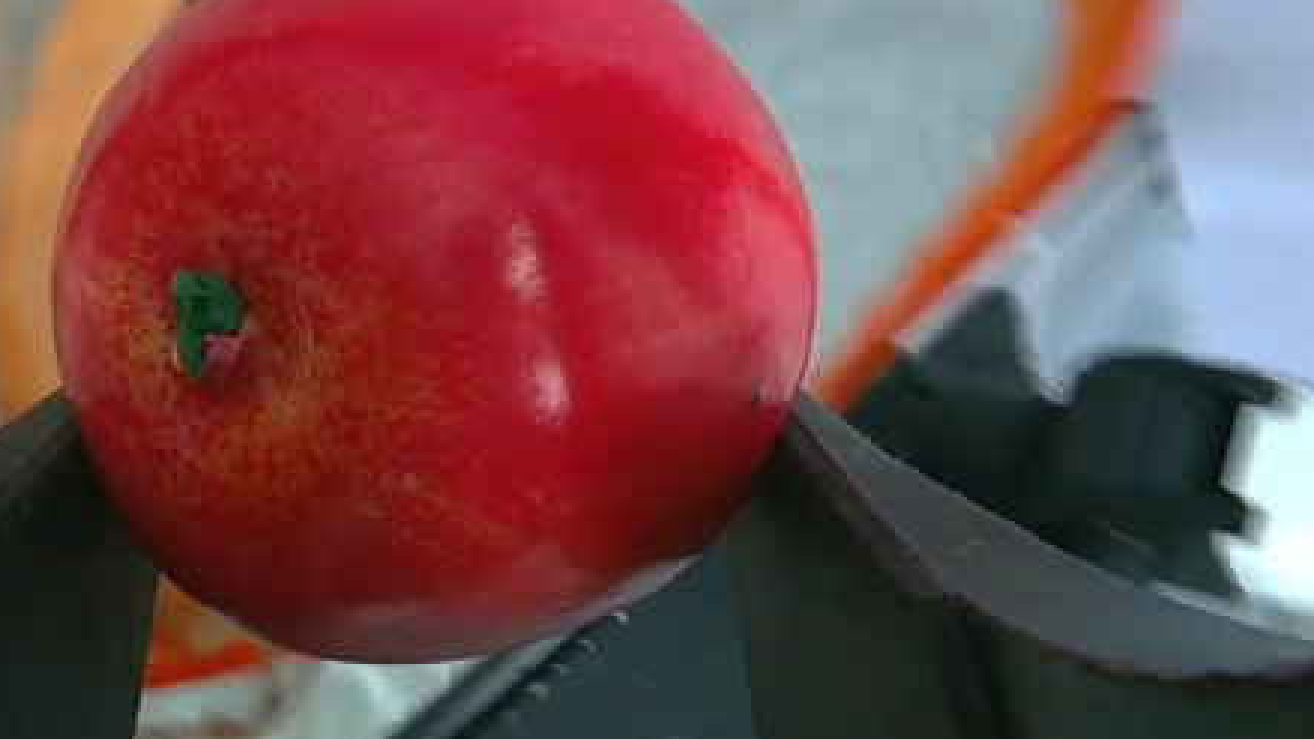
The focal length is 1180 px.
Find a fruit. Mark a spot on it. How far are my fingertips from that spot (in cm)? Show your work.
Where the fingertips would meet: at (461, 380), depth ~ 14.9 cm
Fruit: at (435, 264), depth ~ 9.2 cm
Forward = object depth - fingertip depth = 9.2 - 14.9 = -5.7 cm
Right of the fingertips ~ 0.0 cm
Down from the fingertips ~ -1.6 cm
Straight-line distance = sqrt(forward**2 + right**2 + down**2) = sqrt((-5.7)**2 + 0.0**2 + (-1.6)**2) = 5.9 cm
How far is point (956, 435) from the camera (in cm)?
48.5
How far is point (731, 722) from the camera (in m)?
0.071
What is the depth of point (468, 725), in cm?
38.5
